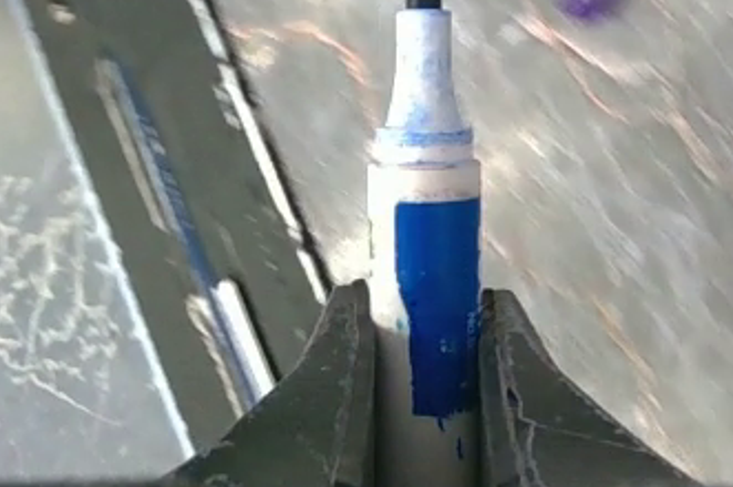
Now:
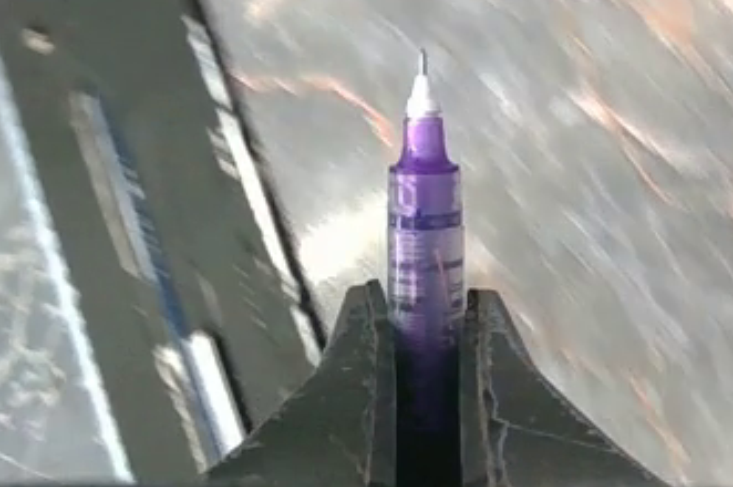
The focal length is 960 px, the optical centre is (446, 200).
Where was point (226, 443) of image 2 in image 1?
[256, 386]
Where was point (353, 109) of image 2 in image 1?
[331, 52]
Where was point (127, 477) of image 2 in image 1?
[178, 421]
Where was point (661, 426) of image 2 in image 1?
[623, 340]
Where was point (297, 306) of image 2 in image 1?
[302, 248]
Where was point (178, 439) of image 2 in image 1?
[215, 382]
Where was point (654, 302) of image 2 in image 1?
[609, 220]
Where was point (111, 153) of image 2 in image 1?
[133, 114]
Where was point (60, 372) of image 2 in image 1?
[115, 326]
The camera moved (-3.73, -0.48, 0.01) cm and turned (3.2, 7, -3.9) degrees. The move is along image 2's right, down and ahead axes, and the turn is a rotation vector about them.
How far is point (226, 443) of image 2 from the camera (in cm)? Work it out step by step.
Same point in image 1: (256, 386)
Lens distortion: small
Without the rotation = (256, 386) rotated by (-3.2, -7, 3.9) degrees = (112, 431)
Parallax in x = 112 − 226 = -114 px
Pixels from centre = 112 − 446 = -334 px
Depth = (focal length × move right − pixels from centre × move ahead) ÷ parallax = (960 × (-3.73) − (-334) × 0.01) ÷ (-114) = (-3580.8 − (-3.34)) ÷ (-114) = -3577.46 ÷ (-114) = 31.4 cm
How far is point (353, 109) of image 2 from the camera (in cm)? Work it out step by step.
Same point in image 1: (331, 52)
Lens distortion: small
Without the rotation = (331, 52) rotated by (-3.2, -7, 3.9) degrees = (220, 92)
Parallax in x = 220 − 353 = -133 px
Pixels from centre = 220 − 446 = -226 px
Depth = (focal length × move right − pixels from centre × move ahead) ÷ parallax = (960 × (-3.73) − (-226) × 0.01) ÷ (-133) = (-3580.8 − (-2.26)) ÷ (-133) = -3578.54 ÷ (-133) = 26.9 cm
